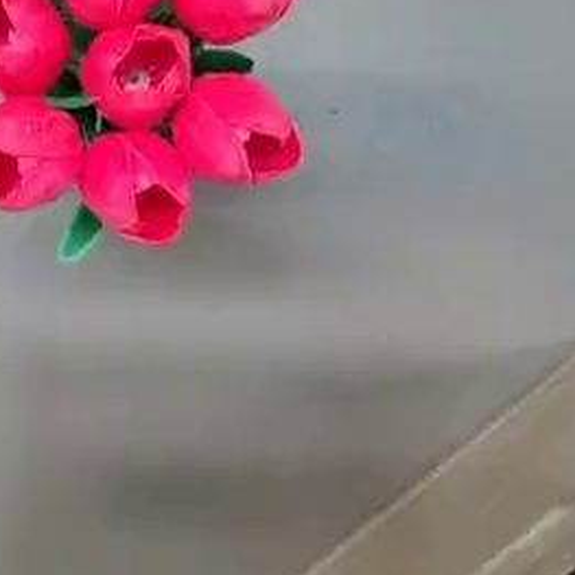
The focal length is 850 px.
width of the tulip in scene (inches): 1.3
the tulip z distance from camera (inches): 9.4
